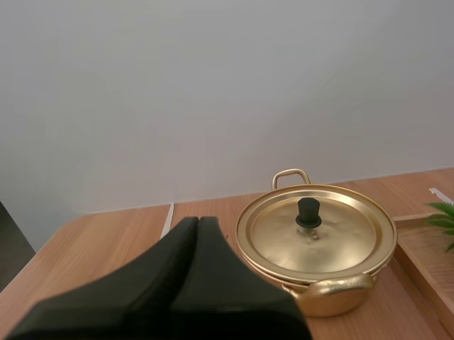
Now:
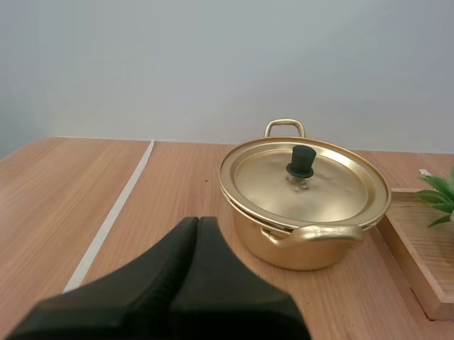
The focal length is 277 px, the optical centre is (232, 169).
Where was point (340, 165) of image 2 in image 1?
[347, 206]
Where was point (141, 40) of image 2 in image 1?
[150, 120]
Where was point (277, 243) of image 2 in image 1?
[298, 297]
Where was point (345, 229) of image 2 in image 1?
[355, 279]
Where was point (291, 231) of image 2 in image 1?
[309, 285]
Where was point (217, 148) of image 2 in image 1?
[232, 200]
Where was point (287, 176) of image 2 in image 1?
[298, 228]
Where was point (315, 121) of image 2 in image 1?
[318, 160]
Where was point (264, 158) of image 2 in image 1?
[275, 211]
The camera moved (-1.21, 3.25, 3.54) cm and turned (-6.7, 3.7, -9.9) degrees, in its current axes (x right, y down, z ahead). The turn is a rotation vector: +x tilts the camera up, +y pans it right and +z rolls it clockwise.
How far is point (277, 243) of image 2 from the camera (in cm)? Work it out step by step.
In image 1: (298, 297)
Lens distortion: small
With the camera's turn undone = (298, 297) rotated by (6.7, -3.7, 9.9) degrees = (258, 266)
Parallax in y = 266 - 243 = 23 px
Pixels from centre = 266 - 169 = 97 px
Depth = (focal length * move down - pixels from centre * move ahead) / parallax = (277 * 3.25 - 97 * 3.54) / 23 = (900.25 - 343.38) / 23 = 556.87 / 23 = 24.2 cm
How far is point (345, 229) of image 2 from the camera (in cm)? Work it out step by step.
In image 1: (355, 279)
Lens distortion: small
With the camera's turn undone = (355, 279) rotated by (6.7, -3.7, 9.9) degrees = (313, 258)
Parallax in x = 313 - 345 = -32 px
Pixels from centre = 313 - 232 = 81 px
Depth = (focal length * move right - pixels from centre * move ahead) / parallax = (277 * (-1.21) - 81 * 3.54) / (-32) = (-335.17 - 286.74) / (-32) = -621.91 / (-32) = 19.4 cm
